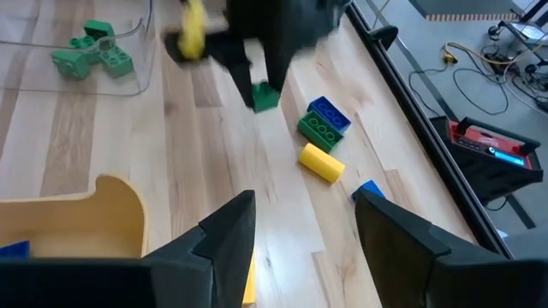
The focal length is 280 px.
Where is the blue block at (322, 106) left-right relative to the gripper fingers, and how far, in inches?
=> 2.4 in right
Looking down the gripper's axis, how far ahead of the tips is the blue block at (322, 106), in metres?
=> 0.342 m
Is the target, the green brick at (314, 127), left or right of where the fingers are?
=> right
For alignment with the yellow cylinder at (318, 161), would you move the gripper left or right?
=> right
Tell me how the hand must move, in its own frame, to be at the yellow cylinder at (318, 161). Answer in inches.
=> 1.8 in right; 3.3 in down; 10.0 in forward
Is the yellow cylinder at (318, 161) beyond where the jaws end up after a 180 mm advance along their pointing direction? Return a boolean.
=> true
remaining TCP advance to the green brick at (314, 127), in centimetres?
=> 30.8 cm
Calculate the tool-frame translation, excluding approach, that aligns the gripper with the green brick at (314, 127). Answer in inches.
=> 1.8 in right; 2.0 in down
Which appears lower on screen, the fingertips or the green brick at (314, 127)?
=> the fingertips
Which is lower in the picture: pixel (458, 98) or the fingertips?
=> the fingertips
